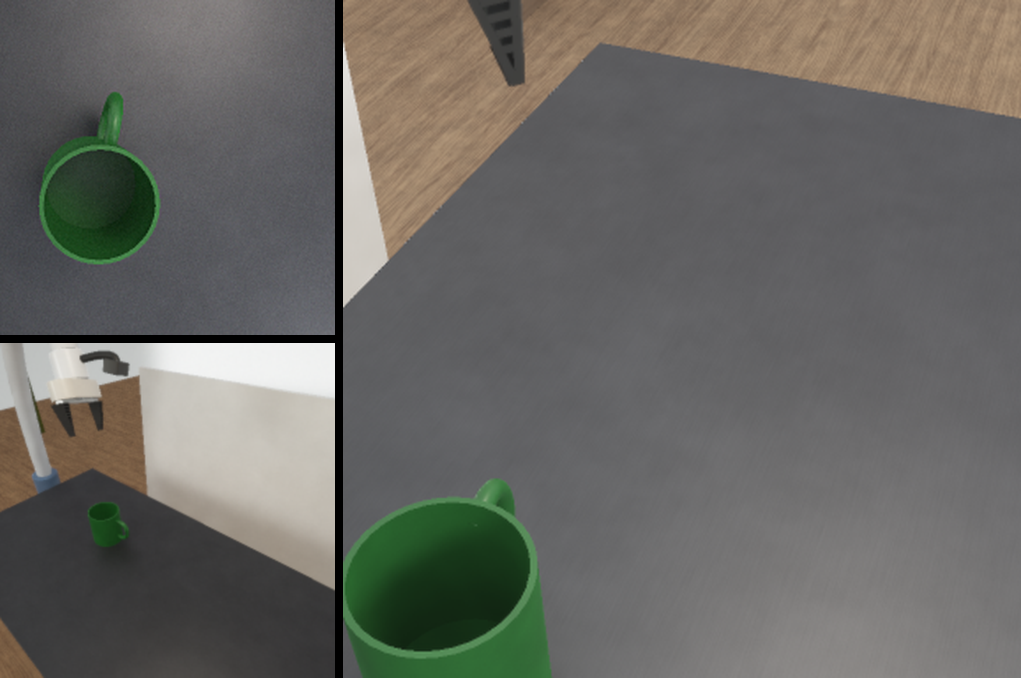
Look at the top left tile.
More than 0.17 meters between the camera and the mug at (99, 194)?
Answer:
yep
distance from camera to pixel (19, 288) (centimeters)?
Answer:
40.5 centimeters
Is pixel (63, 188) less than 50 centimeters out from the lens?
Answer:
yep
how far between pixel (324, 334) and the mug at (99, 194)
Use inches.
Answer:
11.0 inches
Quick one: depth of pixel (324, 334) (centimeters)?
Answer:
48.2 centimeters
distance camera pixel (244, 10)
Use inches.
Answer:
16.5 inches
